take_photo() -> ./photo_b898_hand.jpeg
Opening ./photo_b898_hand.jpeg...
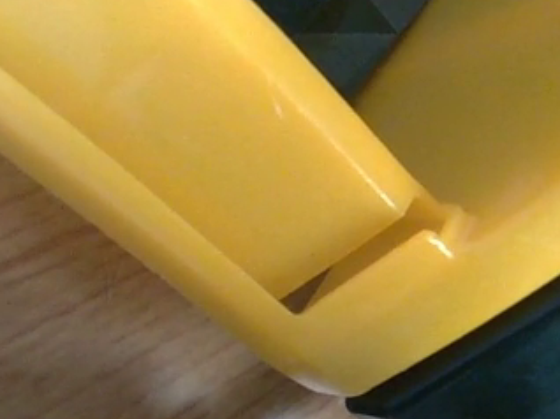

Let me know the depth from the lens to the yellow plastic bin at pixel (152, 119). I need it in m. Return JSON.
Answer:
{"result_m": 0.069}
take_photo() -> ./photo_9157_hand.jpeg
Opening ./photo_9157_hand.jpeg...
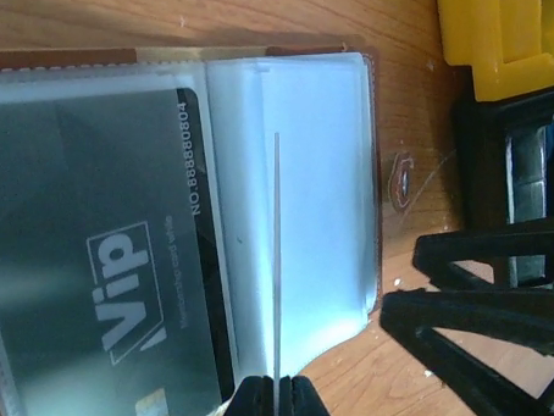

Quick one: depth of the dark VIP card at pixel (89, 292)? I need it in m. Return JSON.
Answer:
{"result_m": 0.097}
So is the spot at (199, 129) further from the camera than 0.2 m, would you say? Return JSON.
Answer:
{"result": false}
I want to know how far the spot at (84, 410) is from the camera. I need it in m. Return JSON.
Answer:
{"result_m": 0.099}
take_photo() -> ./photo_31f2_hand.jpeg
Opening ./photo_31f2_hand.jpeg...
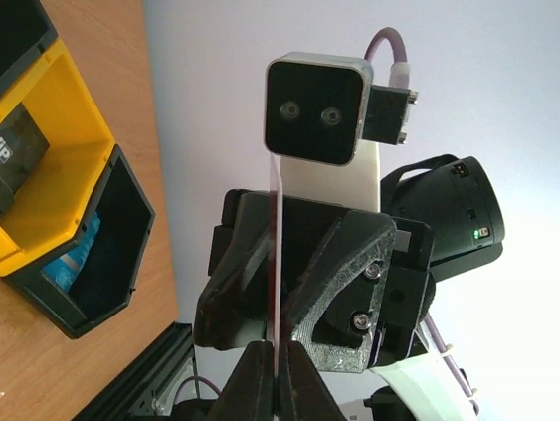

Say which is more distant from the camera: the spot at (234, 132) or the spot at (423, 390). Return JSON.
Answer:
{"result": "spot at (234, 132)"}
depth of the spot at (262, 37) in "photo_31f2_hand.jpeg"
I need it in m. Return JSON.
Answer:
{"result_m": 0.768}
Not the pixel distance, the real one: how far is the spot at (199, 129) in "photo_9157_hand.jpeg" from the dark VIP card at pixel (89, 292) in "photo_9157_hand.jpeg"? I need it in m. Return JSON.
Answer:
{"result_m": 0.045}
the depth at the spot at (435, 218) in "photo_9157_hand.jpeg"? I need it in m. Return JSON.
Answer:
{"result_m": 0.248}
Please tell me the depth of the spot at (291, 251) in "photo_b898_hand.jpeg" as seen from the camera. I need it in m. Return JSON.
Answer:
{"result_m": 0.075}
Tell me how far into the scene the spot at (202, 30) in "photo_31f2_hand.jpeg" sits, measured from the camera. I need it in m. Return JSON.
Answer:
{"result_m": 0.775}
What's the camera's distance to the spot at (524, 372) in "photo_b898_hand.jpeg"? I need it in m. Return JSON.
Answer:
{"result_m": 0.078}
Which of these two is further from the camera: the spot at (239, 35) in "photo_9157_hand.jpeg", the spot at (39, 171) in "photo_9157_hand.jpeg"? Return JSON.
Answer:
{"result": "spot at (239, 35) in \"photo_9157_hand.jpeg\""}
